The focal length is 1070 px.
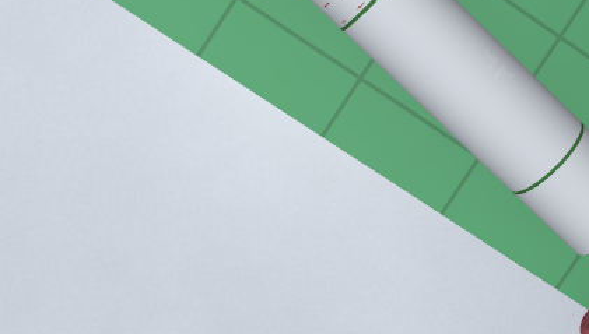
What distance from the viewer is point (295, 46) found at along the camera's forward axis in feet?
0.656

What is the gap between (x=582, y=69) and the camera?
20.3cm

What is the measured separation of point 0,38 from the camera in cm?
19.7

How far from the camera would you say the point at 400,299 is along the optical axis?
0.208 metres

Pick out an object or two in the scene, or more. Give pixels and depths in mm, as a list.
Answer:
- marker (435, 51): 183 mm

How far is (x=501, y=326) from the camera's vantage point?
0.210m

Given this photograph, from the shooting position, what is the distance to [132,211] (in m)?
0.203

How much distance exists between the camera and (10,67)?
0.198 m
